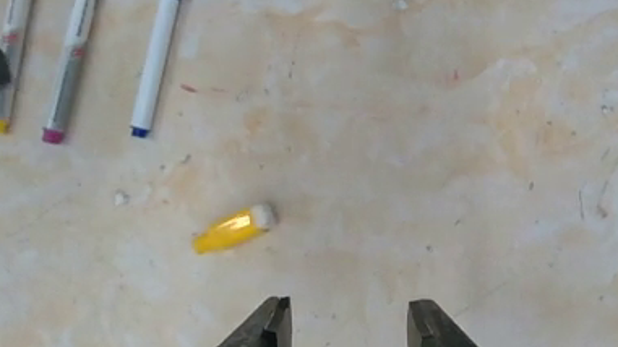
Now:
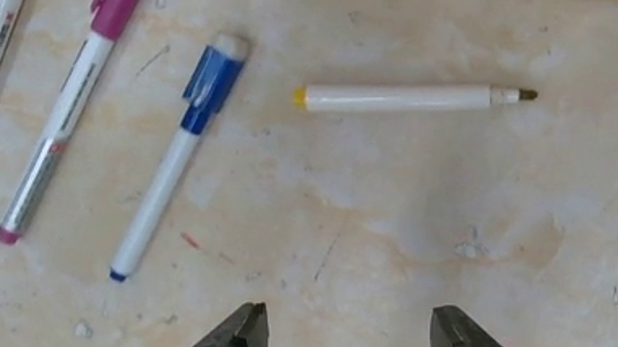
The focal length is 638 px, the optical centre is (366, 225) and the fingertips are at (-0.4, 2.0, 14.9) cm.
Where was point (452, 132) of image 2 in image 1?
out of view
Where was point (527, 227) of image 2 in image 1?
out of view
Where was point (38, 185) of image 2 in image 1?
[67, 86]
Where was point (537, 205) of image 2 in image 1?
out of view
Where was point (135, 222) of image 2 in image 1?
[142, 85]
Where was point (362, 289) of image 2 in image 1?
[327, 70]
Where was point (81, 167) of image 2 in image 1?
[99, 66]
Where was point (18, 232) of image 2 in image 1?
[59, 131]
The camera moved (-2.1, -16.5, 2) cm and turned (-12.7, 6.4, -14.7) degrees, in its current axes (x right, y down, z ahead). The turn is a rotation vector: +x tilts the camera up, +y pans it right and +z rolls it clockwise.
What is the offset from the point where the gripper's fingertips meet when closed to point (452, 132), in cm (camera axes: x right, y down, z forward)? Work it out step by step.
Same point in image 1: out of view, so can't triangulate
Depth by eye ≈ 23.4 cm
Right of the camera = (x - centre x) * depth / focal length = (452 - 366) * 23.4 / 638 = 3.2 cm
Down from the camera = (y - centre y) * depth / focal length = (132 - 225) * 23.4 / 638 = -3.4 cm
From the fingertips = (right, down, depth) - fingertips = (3.2, -3.4, 23.4) - (-0.4, 2.0, 14.9) = (3.6, -5.4, 8.5) cm
Between the fingers? no
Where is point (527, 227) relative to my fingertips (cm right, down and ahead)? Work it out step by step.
Same point in image 1: out of view, so can't triangulate
Depth by eye ≈ 23.2 cm
Right of the camera = (x - centre x) * depth / focal length = (527 - 366) * 23.2 / 638 = 5.9 cm
Down from the camera = (y - centre y) * depth / focal length = (227 - 225) * 23.2 / 638 = 0.1 cm
From the fingertips = (right, down, depth) - fingertips = (5.9, 0.1, 23.2) - (-0.4, 2.0, 14.9) = (6.3, -1.9, 8.3) cm
Between the fingers? no
